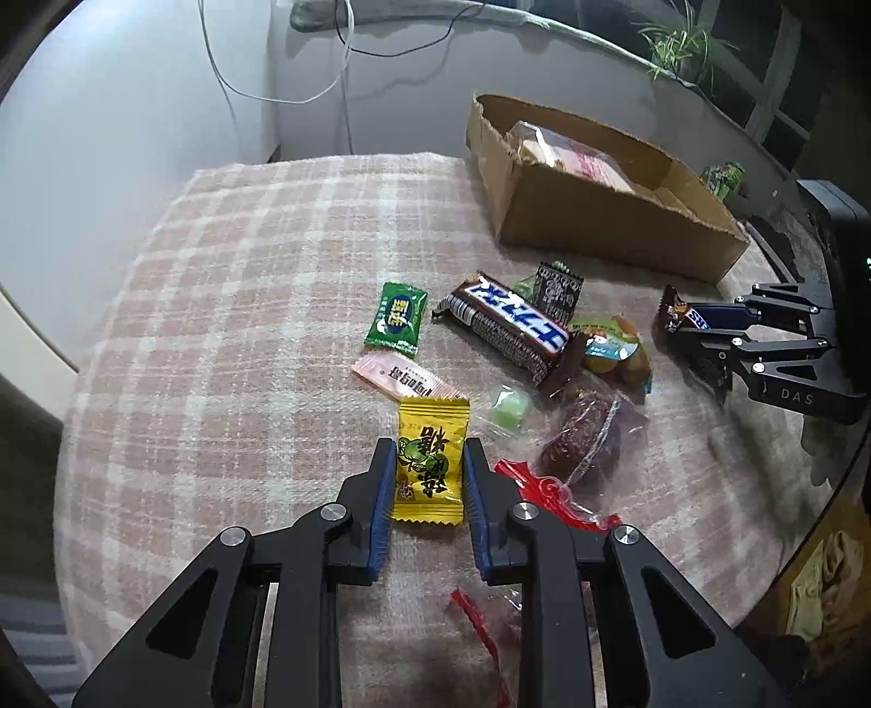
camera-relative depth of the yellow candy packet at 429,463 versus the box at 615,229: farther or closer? Closer.
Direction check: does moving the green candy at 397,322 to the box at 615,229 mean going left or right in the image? Right.
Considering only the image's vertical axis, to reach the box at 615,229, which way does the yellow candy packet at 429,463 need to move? Up.
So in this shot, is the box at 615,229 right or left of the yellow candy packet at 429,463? Right.
